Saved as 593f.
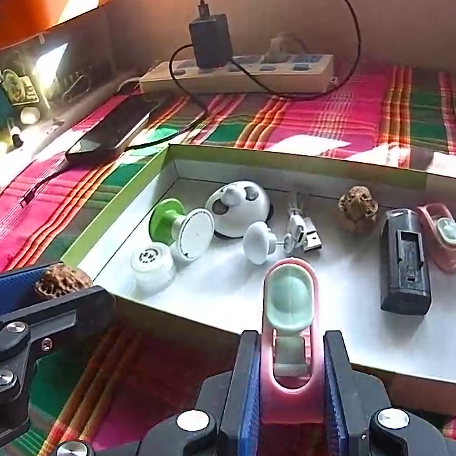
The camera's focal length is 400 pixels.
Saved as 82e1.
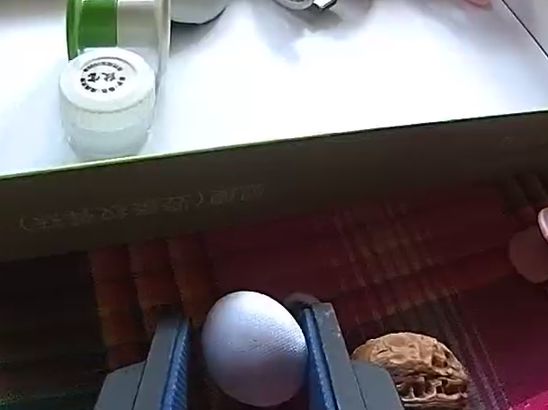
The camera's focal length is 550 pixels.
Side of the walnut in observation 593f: left.
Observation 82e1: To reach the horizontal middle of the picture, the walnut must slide left.
